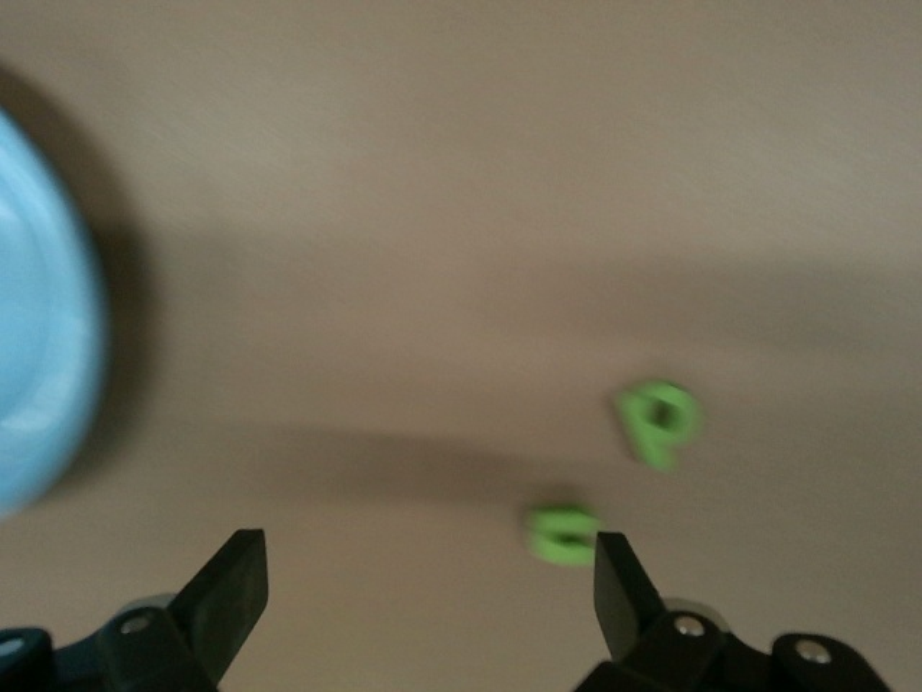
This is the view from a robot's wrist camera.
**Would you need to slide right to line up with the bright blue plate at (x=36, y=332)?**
no

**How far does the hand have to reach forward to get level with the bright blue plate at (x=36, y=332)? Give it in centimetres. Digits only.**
6.6

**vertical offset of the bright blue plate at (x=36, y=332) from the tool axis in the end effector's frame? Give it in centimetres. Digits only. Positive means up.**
+6.5

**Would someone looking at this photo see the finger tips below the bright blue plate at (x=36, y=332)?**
yes

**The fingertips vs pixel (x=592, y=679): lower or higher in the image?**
higher

